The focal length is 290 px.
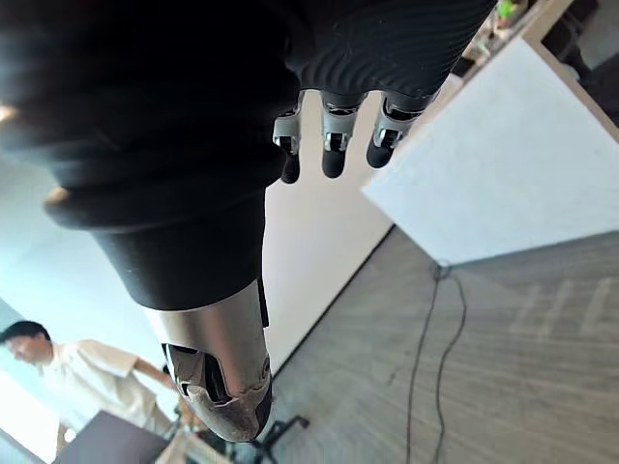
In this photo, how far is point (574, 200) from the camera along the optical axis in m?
0.939

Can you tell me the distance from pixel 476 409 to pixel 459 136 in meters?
0.888

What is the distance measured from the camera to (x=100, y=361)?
54.64 inches

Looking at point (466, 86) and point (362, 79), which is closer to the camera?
point (362, 79)

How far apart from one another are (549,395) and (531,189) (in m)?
0.657

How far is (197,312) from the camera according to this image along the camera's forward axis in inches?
3.14

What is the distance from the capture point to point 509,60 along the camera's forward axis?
81.3cm

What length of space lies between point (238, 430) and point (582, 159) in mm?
1178

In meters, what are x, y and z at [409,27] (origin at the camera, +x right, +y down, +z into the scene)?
(0.026, -0.051, 0.070)

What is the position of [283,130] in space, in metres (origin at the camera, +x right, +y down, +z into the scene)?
(-0.010, -0.063, 0.162)

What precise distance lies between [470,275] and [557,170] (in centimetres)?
53.8

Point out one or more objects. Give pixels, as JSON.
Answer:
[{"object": "light shirt", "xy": [68, 377]}]

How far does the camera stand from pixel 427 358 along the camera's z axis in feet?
3.864

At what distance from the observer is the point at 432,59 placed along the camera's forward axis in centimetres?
8.2

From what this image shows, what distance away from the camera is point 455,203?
4.086ft

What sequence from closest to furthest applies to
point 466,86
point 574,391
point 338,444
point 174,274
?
1. point 174,274
2. point 574,391
3. point 466,86
4. point 338,444

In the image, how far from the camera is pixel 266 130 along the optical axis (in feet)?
0.207

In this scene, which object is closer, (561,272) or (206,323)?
(206,323)
